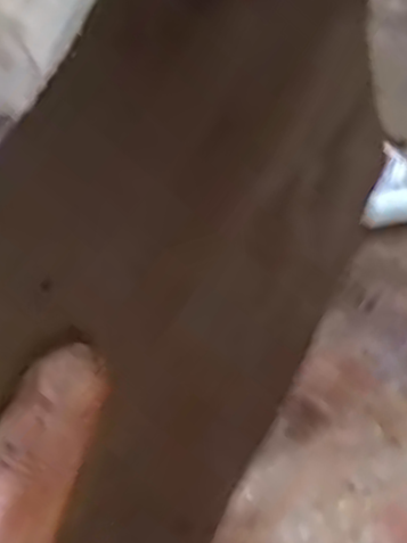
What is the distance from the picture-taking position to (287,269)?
1.040 feet

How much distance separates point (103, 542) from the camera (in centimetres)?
28.9

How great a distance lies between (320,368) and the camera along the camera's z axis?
26.82 inches

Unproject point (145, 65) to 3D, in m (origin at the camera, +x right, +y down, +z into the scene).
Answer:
(-0.014, -0.052, 0.232)

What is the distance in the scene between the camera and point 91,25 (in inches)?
8.52

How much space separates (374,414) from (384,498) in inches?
2.58

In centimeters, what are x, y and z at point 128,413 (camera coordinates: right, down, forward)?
(-2.3, 4.4, 27.9)

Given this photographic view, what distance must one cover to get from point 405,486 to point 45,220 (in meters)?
0.459

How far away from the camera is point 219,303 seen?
0.978 ft

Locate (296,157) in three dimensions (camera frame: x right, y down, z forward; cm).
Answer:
(3.1, -3.8, 30.1)

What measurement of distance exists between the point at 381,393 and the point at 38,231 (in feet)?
1.571

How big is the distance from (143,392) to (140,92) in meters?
0.097

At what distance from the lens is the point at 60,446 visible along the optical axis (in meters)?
0.226

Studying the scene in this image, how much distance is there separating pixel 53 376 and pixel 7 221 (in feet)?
0.134

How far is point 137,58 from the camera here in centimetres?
23.0

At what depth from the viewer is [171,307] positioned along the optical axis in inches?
10.98

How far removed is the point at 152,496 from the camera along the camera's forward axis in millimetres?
299
